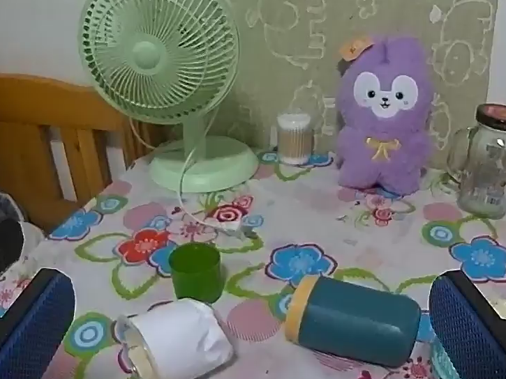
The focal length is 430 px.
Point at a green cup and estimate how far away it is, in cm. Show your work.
Location: (195, 271)
Opposite edges: (172, 278), (222, 268)
Size in the image = sqrt((222 - 172)^2 + (278 - 268)^2) = 51 px
Real size: about 5.0 cm
Depth = focal length * real size / size in the image = 430 * 5.0 / 51 = 42.2 cm
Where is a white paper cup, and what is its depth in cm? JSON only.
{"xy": [178, 344], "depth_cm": 29.6}
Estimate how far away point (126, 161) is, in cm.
80.9
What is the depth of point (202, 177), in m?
0.634
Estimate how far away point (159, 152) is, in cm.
70.7
